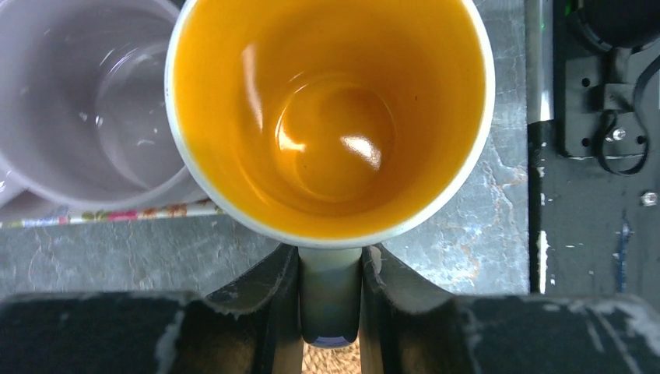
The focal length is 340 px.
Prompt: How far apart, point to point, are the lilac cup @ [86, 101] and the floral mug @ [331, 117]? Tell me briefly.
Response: It's about 140 millimetres.

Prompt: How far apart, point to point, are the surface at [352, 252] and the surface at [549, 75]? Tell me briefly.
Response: It's about 216 millimetres.

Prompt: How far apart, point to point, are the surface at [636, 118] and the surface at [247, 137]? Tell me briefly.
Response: It's about 260 millimetres.

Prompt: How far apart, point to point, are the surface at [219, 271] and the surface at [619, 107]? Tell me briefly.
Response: It's about 291 millimetres.

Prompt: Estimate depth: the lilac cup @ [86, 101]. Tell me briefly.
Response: 182 millimetres from the camera.

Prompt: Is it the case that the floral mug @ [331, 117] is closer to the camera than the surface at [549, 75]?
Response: yep

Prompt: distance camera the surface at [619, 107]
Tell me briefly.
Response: Maybe 225 millimetres.

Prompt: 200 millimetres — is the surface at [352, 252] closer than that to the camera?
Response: yep

